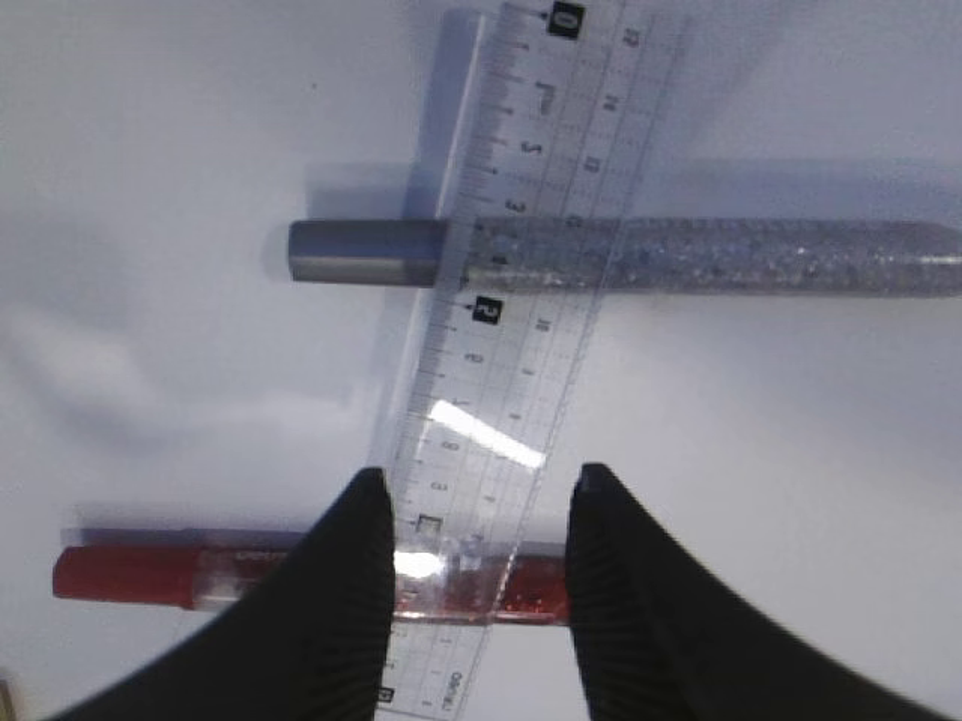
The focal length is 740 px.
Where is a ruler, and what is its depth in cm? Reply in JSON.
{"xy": [576, 75], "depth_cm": 11.8}
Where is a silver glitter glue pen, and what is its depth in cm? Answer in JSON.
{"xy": [899, 259], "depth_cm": 13.4}
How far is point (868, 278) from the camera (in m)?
0.13
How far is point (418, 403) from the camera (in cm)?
14.2
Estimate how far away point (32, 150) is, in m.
0.14
